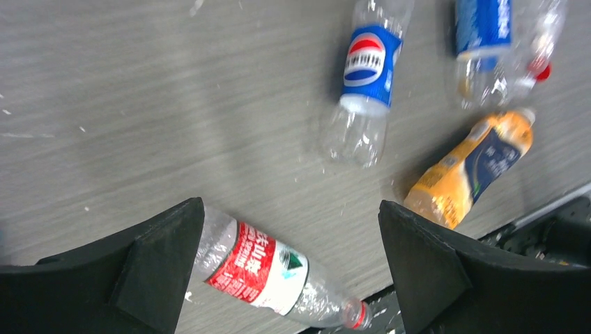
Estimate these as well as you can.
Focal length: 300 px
Does a band rising from the image's bottom edge touch the red label seen at (239,278) before it touches the white cap seen at (528,111)? -> Yes
If the red label seen at (239,278) is towed to the right on screen, is it being pulled toward the white cap seen at (528,111)? -> Yes
If the red label seen at (239,278) and the white cap seen at (528,111) were packed into a tray keeping their left-to-right order from the photo, which end would the red label seen at (239,278) go in, right or left? -> Left
If you read the image row by row starting at the top edge, which of the white cap seen at (528,111) or the red label seen at (239,278) comes up first? -> The white cap
